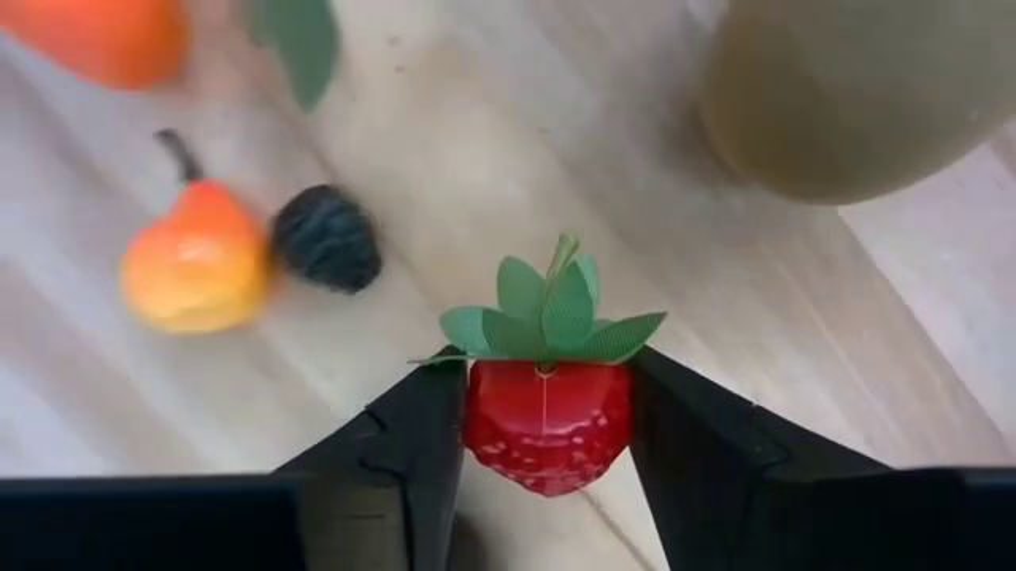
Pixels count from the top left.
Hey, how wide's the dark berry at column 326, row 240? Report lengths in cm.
The dark berry at column 326, row 240 measures 2.6 centimeters across.

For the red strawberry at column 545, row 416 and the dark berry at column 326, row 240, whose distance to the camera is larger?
Between the red strawberry at column 545, row 416 and the dark berry at column 326, row 240, the one lying at greater depth is the dark berry.

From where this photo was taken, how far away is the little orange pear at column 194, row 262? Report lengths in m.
The range from the camera to the little orange pear at column 194, row 262 is 0.112 meters.

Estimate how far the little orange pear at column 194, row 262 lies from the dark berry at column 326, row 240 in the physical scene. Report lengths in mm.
The real-world distance between the dark berry at column 326, row 240 and the little orange pear at column 194, row 262 is approximately 28 millimeters.

